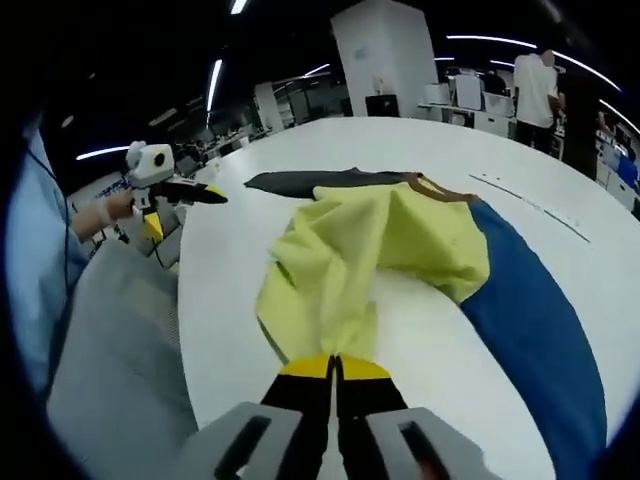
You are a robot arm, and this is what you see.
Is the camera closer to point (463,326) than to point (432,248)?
Yep.
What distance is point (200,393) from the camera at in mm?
147 mm.
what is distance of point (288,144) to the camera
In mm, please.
885 mm.
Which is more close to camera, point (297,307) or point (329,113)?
Point (297,307).
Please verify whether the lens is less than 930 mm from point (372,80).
Nope.
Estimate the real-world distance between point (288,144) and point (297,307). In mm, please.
917 mm.
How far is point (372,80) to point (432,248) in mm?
2993 mm.
